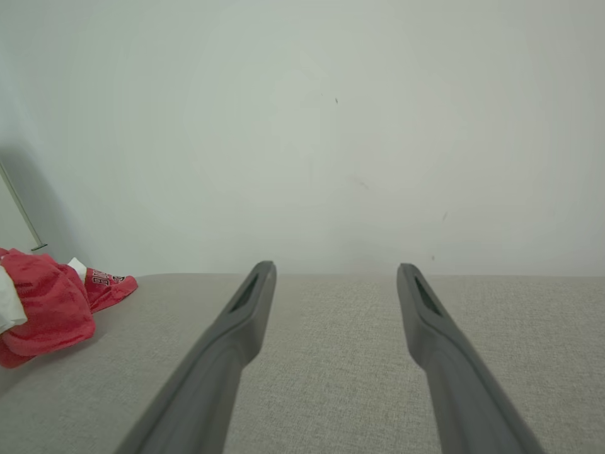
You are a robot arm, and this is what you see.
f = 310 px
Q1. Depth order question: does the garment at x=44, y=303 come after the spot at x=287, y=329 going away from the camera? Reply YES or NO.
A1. YES.

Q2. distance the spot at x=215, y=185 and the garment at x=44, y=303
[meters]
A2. About 0.450 m.

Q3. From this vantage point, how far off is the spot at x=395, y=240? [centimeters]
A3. About 63.5 cm.

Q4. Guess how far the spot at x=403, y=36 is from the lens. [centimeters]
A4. About 48.7 cm.

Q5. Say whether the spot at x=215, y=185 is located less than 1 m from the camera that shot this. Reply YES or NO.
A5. YES.

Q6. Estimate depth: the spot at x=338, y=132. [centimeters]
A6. About 59.5 cm.

